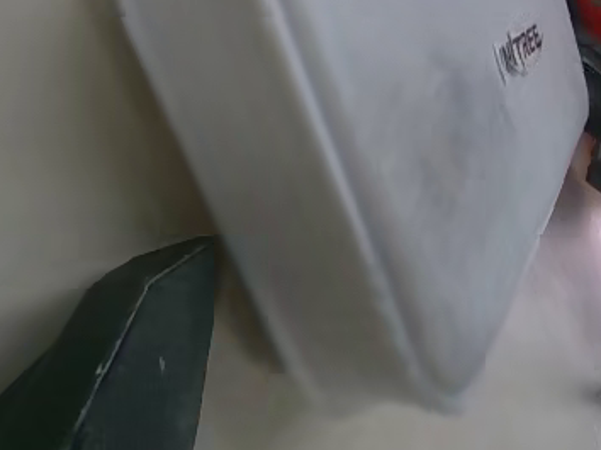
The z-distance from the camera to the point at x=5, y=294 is 8.2 centimeters.
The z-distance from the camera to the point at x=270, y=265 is 8.8 centimeters.
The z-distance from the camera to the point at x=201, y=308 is 8.4 centimeters.
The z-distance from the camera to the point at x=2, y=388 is 8.0 centimeters.
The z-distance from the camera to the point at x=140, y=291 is 7.4 centimeters.
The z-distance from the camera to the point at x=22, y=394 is 6.4 centimeters.
